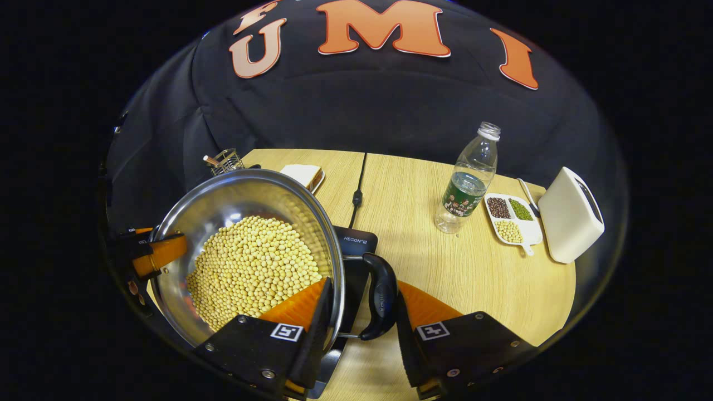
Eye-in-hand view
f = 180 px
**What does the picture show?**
A gripper is at the black handle of a metal pot full of pale yellow beans on a light wooden table, with a plastic bottle, a divided white dish and a white container nearby.

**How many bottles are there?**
One bottle

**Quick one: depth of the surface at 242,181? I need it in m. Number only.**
0.19

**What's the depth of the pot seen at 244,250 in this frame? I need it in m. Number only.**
0.18

